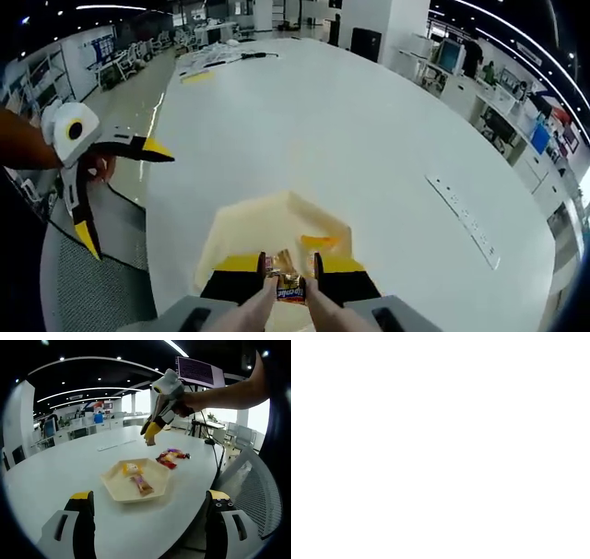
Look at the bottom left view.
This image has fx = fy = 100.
camera depth of the yellow packet @ column 131, row 468: 333mm.
camera range gap the spot at column 128, row 471 over the spot at column 203, row 515: 147mm.
depth at the brown bar @ column 142, row 484: 264mm.
